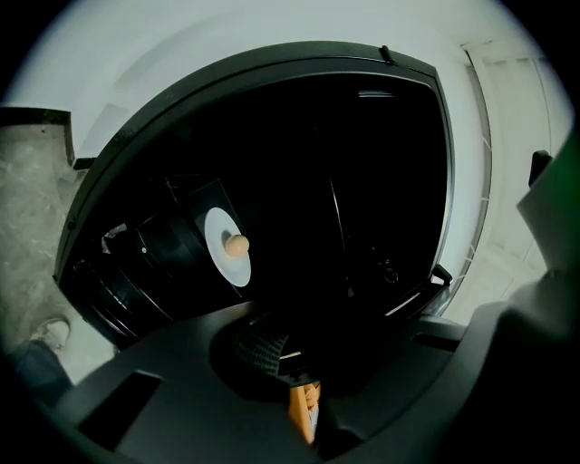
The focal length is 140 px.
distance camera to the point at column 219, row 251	207 millimetres
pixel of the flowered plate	not visible
